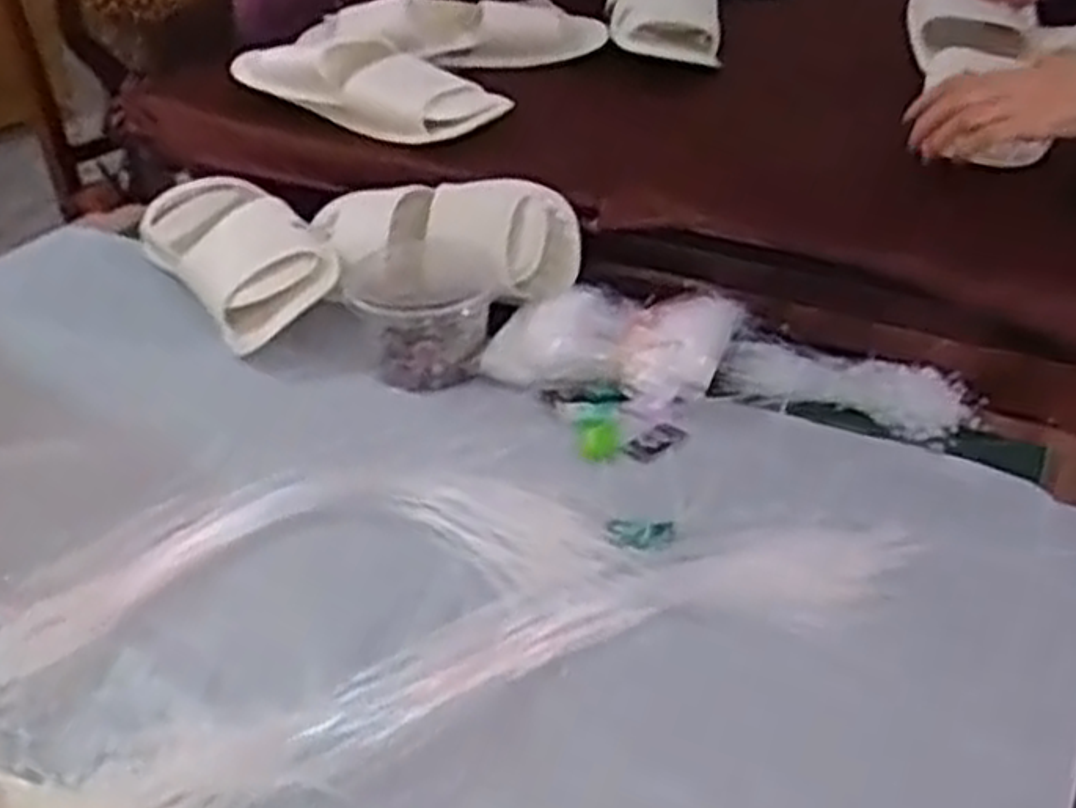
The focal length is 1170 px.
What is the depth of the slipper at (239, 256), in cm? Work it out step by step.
Edge pixels: (177, 185), (297, 318)
Real size across the line of sight ≈ 15.7 cm
Apparent size = √((297 − 177)² + (318 − 185)²) = 179 px
Depth = focal length × real size / apparent size = 1170 × 15.7 / 179 = 102.6 cm
